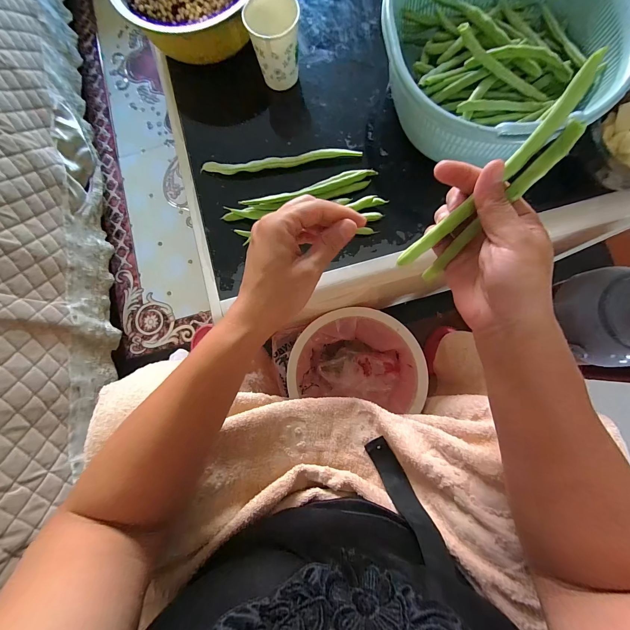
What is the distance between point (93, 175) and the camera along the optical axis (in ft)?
2.675

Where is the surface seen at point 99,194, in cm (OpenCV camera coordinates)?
(-58.2, -32.6, 80.3)

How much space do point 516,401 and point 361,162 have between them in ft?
1.201

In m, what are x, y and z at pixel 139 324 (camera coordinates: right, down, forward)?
(-0.473, 0.027, 0.802)

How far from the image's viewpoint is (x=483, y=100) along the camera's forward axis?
0.365 meters

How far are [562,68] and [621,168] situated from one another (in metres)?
0.144

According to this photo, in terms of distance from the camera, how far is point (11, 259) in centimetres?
53.7

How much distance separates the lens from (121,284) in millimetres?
827

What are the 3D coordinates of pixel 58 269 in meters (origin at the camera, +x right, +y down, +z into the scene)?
(-0.536, -0.095, 0.619)

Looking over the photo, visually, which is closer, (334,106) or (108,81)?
(334,106)

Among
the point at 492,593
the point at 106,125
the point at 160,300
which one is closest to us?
the point at 492,593

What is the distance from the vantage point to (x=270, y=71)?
424mm

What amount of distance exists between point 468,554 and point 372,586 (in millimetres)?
135

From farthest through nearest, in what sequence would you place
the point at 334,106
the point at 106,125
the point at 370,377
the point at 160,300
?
the point at 106,125, the point at 160,300, the point at 370,377, the point at 334,106

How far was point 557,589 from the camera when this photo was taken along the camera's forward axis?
0.224m

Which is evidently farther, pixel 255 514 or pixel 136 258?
pixel 136 258

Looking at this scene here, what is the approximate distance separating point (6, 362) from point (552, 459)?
29.32 inches

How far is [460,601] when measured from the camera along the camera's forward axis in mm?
245

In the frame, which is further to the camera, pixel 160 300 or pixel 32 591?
pixel 160 300

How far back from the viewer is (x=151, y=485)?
23.7 cm

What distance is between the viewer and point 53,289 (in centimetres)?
60.3

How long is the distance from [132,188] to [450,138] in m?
0.874

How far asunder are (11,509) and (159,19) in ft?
2.488
